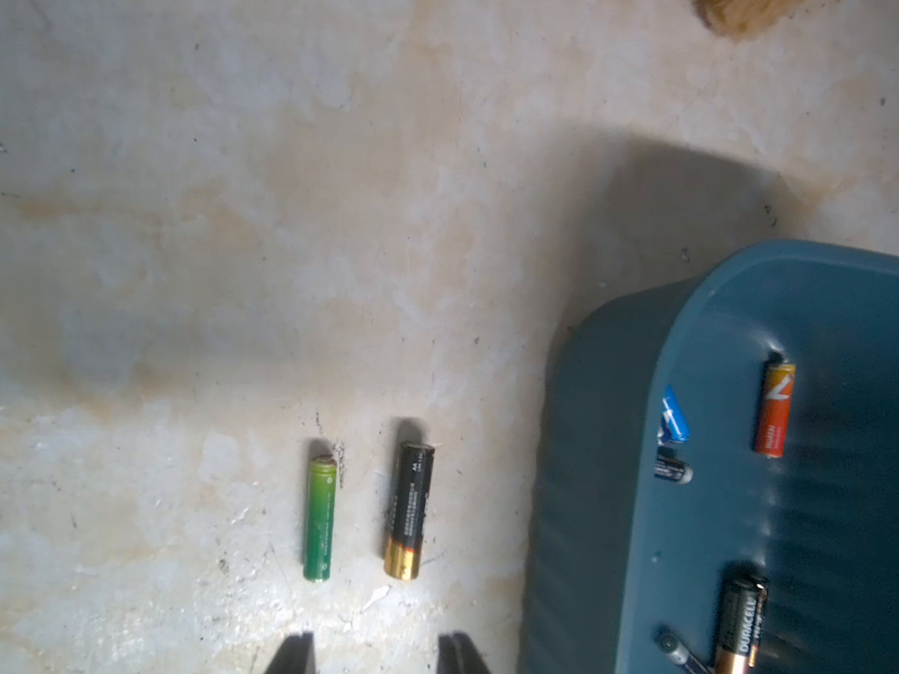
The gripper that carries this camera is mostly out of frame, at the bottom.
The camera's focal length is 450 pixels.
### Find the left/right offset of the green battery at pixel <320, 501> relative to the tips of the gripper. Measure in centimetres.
2.4 centimetres to the left

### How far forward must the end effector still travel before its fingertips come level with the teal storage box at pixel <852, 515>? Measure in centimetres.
10.0 centimetres

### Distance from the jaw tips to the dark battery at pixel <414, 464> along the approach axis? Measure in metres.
0.078 metres

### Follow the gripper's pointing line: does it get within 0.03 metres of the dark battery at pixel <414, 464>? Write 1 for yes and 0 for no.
1

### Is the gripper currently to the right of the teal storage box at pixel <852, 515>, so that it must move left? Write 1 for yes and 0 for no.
0

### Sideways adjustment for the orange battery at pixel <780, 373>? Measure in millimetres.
189 millimetres to the right

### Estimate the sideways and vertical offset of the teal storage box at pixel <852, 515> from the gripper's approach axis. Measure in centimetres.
21.6 centimetres to the right; 5.0 centimetres down

